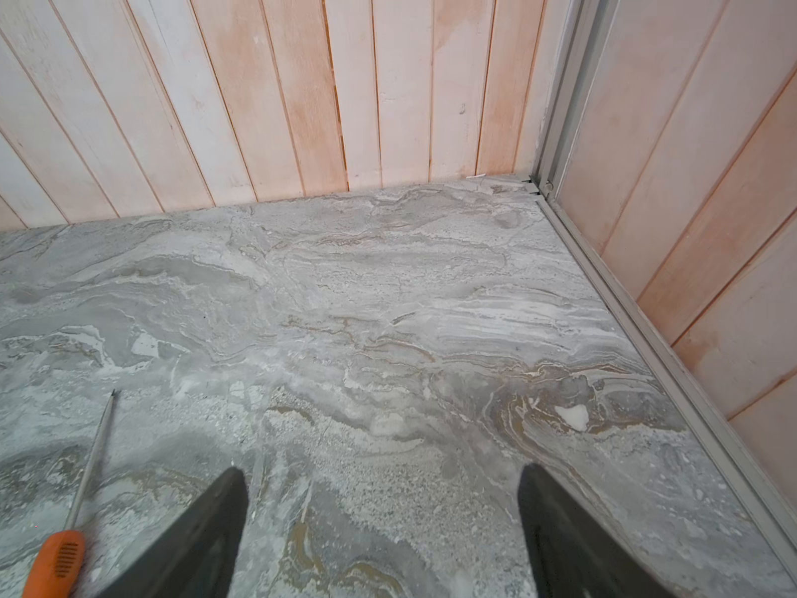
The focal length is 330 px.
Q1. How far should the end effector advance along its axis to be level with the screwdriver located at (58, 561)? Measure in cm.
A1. 4.5 cm

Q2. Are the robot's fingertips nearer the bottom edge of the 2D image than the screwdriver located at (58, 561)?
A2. no

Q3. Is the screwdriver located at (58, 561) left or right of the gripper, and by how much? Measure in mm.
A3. 181 mm to the left

